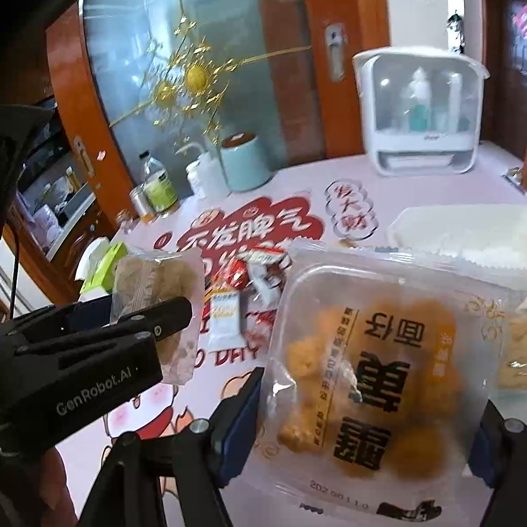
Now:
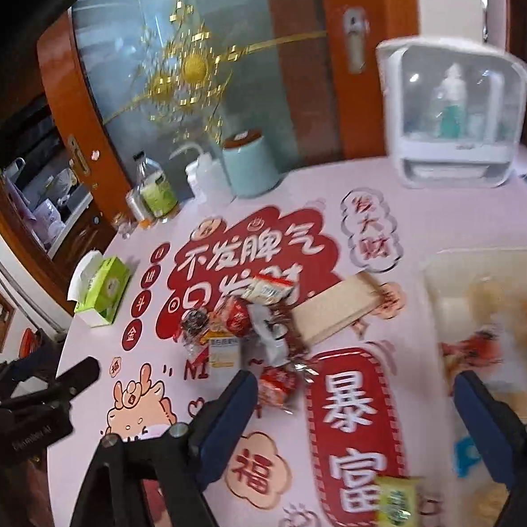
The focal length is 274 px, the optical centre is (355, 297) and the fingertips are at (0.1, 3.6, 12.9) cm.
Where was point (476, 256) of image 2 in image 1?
[438, 213]
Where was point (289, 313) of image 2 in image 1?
[282, 271]
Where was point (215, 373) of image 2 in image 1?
[216, 323]
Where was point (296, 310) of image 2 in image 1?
[288, 269]
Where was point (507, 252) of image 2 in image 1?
[466, 210]
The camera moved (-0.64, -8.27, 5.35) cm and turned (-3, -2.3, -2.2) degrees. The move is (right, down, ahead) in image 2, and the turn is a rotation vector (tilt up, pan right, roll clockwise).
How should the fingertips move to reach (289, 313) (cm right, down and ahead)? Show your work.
In image 1: (282, 271)
Lens distortion: small
Without the rotation = (282, 271) rotated by (3, 2.3, 2.2) degrees = (295, 254)
Parallax in y = 254 - 313 = -59 px
Pixels from centre = 254 - 297 = -43 px
Depth = (focal length · move down - pixels from centre · move ahead) / parallax = (274 · (-8.27) - (-43) · 5.35) / (-59) = (-2265.98 - (-230.05)) / (-59) = -2035.93 / (-59) = 34.5 cm
Right of the camera ≈ -8.5 cm
Down from the camera ≈ 2.1 cm
Offset = (right, down, depth) - fingertips = (-8.5, 2.1, 34.5) - (0.1, 3.6, 12.9) = (-8.6, -1.5, 21.6) cm
Between the fingers? no
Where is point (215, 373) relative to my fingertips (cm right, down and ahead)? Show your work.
In image 1: (216, 323)
Lens distortion: too large to triangulate
Depth ≈ 29.0 cm
Right of the camera ≈ -16.9 cm
Down from the camera ≈ 9.2 cm
Offset = (right, down, depth) - fingertips = (-16.9, 9.2, 29.0) - (0.1, 3.6, 12.9) = (-17.0, 5.6, 16.1) cm
Between the fingers? no
